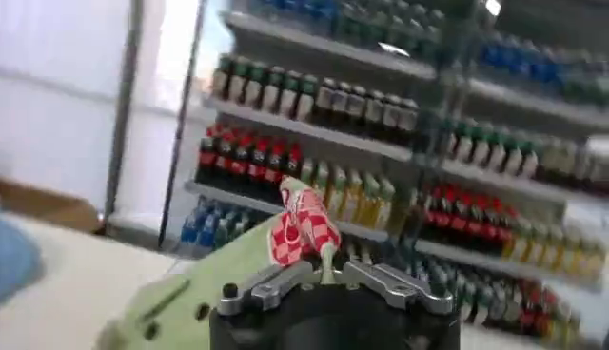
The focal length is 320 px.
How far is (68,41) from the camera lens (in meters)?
1.80

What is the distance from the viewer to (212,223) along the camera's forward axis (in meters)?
1.35

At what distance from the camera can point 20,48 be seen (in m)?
1.81

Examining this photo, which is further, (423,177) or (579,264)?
(579,264)

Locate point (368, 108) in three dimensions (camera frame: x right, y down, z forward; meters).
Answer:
(0.262, -0.291, 1.301)

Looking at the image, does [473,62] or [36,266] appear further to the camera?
[473,62]

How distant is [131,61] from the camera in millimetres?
1794

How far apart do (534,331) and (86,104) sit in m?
2.66

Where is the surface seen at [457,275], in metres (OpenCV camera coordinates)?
(0.693, 0.439, 1.425)

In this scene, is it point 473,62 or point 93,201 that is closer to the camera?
point 473,62

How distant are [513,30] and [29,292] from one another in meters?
1.82

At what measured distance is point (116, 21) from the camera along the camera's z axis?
176.6 centimetres

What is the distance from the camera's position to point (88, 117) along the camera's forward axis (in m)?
1.89

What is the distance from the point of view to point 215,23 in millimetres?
1699

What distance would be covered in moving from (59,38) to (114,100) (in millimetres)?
445

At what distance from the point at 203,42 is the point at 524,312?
6.832 feet

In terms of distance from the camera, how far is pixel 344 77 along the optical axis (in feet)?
4.91

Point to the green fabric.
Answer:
[205,284]
